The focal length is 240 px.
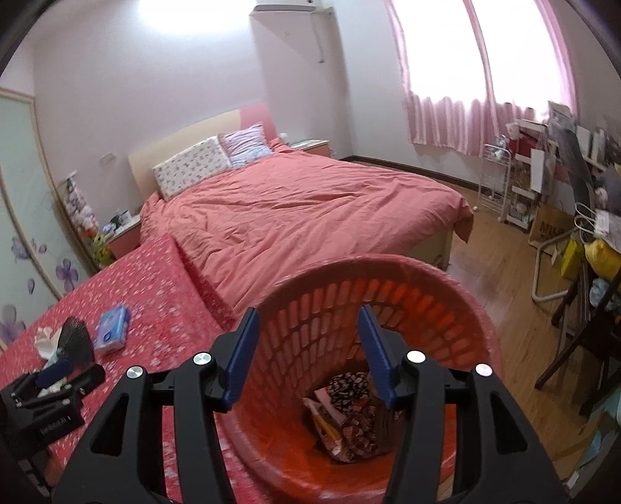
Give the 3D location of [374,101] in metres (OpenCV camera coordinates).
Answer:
(0.747, -1.771, 2.330)

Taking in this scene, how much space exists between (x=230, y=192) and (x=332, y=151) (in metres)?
1.859

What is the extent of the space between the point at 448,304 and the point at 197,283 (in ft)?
1.675

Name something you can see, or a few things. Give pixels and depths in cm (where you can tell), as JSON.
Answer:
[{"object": "dark chair", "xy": [575, 341]}, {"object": "pink duvet", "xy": [311, 217], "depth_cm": 94.0}, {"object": "pack", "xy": [113, 330], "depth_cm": 22.4}, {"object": "basket", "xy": [446, 310], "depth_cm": 23.7}]

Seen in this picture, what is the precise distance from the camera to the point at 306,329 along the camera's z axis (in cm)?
32.8

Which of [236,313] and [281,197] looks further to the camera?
[281,197]

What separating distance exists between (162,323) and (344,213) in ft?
2.508

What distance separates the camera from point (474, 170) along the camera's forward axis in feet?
5.883

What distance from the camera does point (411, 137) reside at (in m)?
2.158

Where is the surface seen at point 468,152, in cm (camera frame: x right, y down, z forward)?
(139.6, -88.5, 164.7)

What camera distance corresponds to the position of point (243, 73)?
188.7cm

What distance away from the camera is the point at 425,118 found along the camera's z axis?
1.883 metres

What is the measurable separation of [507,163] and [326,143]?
1802mm

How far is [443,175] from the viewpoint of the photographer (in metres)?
2.132

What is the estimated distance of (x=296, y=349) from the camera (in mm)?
325

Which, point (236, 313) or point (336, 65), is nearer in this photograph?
point (236, 313)

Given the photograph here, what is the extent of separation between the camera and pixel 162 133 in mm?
1729

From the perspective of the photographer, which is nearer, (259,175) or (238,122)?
(259,175)
